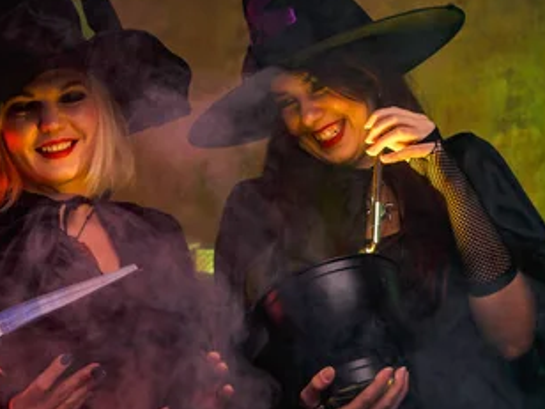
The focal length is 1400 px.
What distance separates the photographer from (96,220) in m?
2.94

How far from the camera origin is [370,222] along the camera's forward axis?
2.76 m

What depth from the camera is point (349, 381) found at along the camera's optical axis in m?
2.69

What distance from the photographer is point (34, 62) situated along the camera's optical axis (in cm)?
301

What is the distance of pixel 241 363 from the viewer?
9.20 ft

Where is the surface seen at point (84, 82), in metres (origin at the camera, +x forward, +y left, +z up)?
(3.01, 0.40, 0.26)

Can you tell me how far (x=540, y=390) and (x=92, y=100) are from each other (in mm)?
1129

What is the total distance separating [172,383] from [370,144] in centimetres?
63

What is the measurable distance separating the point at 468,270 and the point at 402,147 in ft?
0.94

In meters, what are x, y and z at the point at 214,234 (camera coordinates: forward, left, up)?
(2.91, 0.12, -0.06)

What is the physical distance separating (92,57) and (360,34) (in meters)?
0.60

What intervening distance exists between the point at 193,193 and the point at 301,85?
0.32 metres

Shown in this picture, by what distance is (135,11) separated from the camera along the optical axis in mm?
3069

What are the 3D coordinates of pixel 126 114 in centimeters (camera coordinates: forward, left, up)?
(301, 31, 19)

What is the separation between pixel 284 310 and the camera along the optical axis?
2.71m

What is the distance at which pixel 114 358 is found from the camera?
2.84m

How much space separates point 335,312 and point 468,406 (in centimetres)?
31

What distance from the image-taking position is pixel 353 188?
9.20 ft
